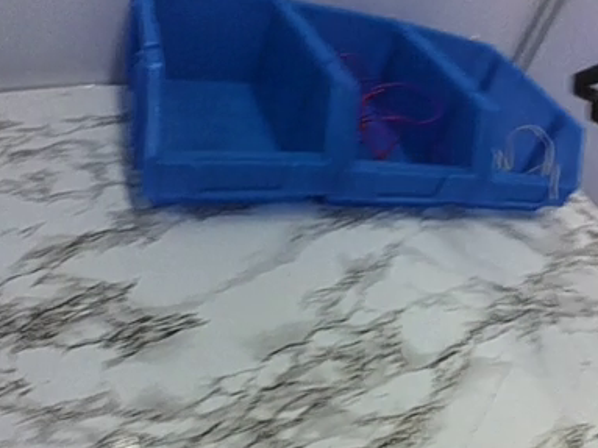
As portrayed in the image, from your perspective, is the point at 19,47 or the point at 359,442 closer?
the point at 359,442

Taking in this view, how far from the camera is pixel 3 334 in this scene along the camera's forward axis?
28.9cm

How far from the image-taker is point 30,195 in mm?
382

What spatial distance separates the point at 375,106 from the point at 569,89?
0.340 metres

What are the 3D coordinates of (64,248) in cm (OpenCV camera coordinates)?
(-16.7, 1.5, 35.2)

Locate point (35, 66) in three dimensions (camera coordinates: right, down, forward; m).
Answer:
(-0.282, -0.172, 0.503)

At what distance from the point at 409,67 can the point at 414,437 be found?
0.400 meters

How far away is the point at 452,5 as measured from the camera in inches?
26.28

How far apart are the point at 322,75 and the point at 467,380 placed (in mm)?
261

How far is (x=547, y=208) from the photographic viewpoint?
1.930ft

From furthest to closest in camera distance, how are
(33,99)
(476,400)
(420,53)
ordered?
(420,53) > (33,99) > (476,400)

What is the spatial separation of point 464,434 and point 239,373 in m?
0.155

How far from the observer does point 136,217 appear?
0.394 metres

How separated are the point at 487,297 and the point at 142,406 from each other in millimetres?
298

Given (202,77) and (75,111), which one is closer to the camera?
(75,111)

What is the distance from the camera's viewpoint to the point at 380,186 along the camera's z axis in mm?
445

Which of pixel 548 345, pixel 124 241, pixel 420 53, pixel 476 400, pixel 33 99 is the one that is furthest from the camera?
pixel 420 53

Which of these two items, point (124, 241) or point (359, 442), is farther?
point (124, 241)

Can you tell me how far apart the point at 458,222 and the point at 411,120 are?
0.125m

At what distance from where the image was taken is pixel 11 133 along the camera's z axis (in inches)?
17.00

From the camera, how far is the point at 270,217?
1.427 ft

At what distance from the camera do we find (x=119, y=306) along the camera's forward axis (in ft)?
1.079

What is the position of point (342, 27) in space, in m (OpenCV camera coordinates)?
(0.046, -0.224, 0.571)
